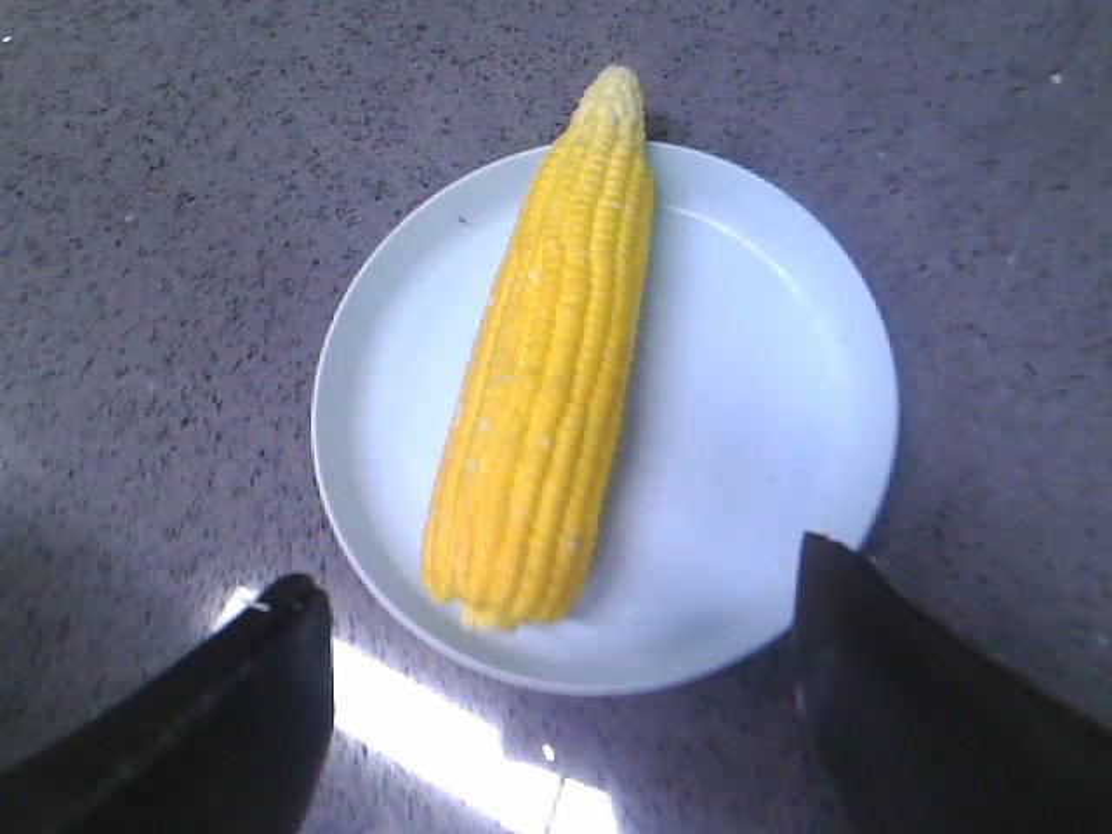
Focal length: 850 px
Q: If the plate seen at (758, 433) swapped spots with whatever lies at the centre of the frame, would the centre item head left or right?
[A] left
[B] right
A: B
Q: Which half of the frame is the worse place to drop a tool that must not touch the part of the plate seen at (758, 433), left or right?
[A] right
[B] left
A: A
